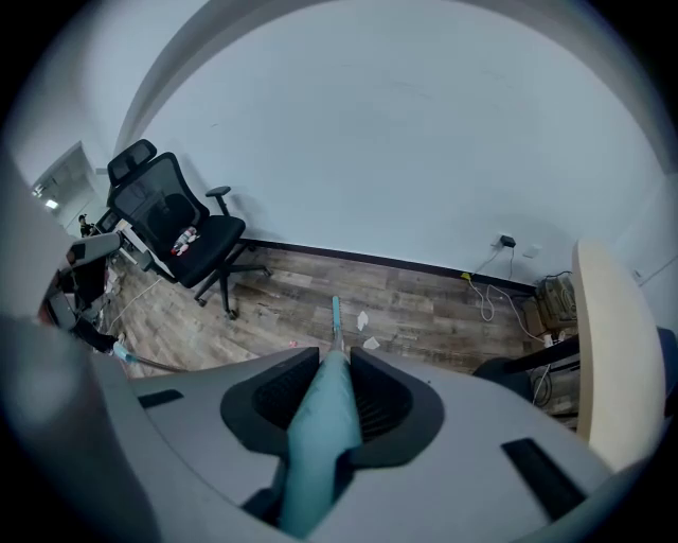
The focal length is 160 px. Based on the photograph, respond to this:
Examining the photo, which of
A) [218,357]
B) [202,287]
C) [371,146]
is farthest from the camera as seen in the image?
[202,287]

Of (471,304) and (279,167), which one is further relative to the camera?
(471,304)

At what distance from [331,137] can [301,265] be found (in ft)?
2.78

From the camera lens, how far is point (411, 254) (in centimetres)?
93.9

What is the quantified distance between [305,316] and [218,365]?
66.1cm

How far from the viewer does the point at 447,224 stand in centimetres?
69.5

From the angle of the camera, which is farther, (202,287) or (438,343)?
(202,287)

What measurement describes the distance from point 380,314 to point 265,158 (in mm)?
1058

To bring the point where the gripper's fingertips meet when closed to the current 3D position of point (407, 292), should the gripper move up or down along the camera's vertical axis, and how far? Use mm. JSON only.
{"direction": "down", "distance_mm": 85}

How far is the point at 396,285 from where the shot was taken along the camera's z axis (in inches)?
39.00

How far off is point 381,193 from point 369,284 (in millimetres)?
558

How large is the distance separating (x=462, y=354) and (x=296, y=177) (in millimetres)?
1300

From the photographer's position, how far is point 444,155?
46.3 cm

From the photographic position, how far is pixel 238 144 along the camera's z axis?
0.63 m

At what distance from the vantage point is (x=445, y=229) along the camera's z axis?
0.72m

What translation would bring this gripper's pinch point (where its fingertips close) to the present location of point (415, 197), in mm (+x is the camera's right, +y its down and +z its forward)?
(357, -383, 544)

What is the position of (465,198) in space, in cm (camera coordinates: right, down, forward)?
(55.8, -31.5, 56.0)

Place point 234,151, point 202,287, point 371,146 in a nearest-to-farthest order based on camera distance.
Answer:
point 371,146, point 234,151, point 202,287

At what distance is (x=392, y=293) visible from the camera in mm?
965

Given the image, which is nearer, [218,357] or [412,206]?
[412,206]

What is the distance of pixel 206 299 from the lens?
3.551 ft

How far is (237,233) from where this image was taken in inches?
32.73

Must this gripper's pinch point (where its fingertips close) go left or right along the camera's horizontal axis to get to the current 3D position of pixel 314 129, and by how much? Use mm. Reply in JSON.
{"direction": "left", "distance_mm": 94}

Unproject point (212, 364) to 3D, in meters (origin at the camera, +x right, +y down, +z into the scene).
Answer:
(-0.816, 0.607, 0.783)

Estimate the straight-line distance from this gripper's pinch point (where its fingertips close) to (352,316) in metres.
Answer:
0.83

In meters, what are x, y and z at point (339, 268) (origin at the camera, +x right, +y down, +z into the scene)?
(0.005, -0.010, 1.120)

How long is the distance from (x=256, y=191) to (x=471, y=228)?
4.056 feet
